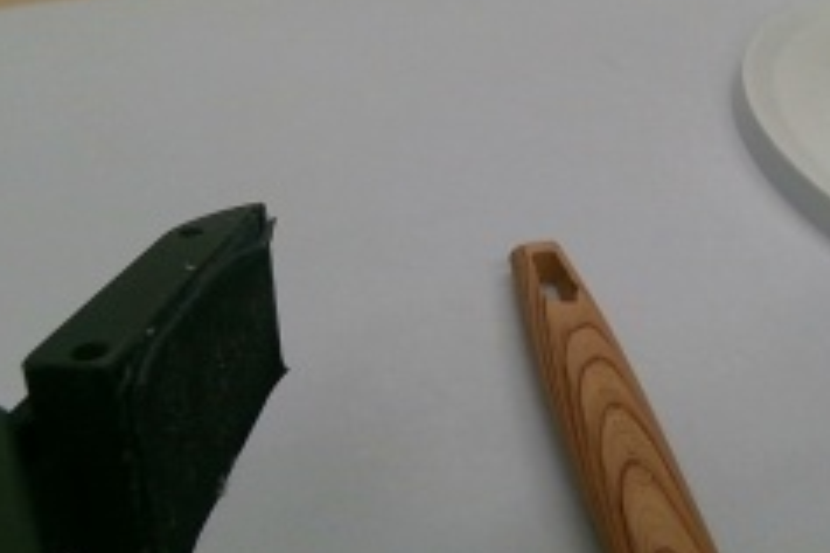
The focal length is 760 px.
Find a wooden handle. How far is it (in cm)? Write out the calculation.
Position in the image: (642, 512)
Edges: (580, 474), (664, 438)
Span in pixels = √((664 - 580)² + (474 - 438)²) = 91 px
Real span ≈ 2.0 cm
Depth = focal length × real span / span in pixels = 760 × 2.0 / 91 = 16.7 cm
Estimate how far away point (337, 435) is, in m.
0.19
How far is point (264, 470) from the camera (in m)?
0.18
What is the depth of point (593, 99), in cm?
29.9
